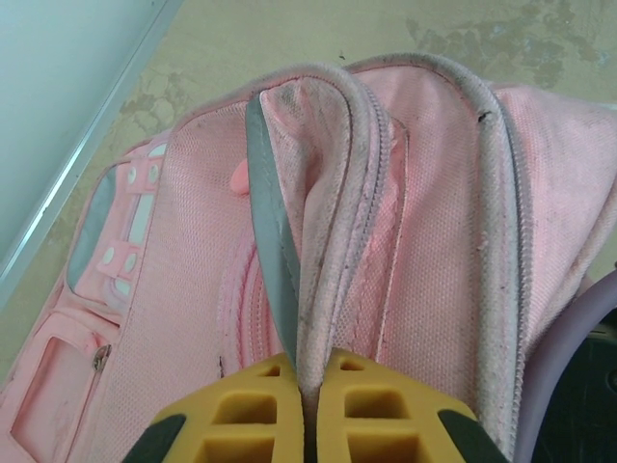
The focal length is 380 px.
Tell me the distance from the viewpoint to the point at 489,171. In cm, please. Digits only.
9.6
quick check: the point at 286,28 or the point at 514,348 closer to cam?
point at 514,348
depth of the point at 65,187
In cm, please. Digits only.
44.5
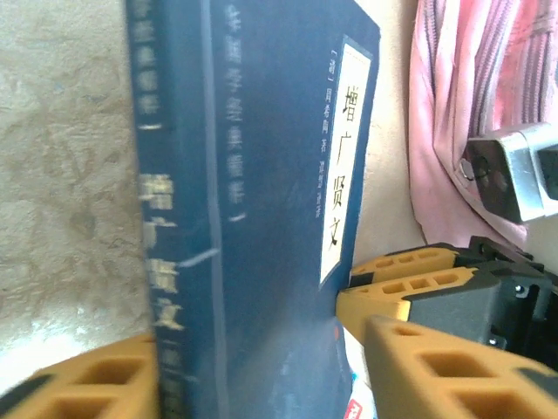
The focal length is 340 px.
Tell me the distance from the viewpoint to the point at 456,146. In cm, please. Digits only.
18.9
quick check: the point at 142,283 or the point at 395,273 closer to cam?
point at 142,283
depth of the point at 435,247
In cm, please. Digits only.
19.3
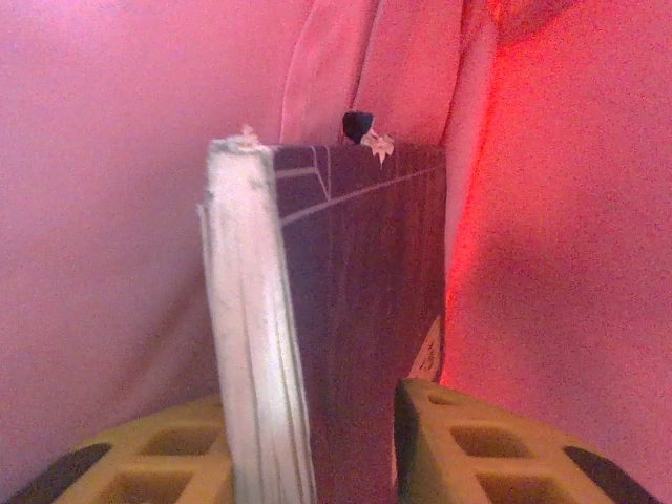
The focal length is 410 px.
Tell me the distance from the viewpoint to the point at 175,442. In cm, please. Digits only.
7.0
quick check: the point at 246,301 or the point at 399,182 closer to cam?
point at 246,301
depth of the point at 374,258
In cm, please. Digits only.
9.0
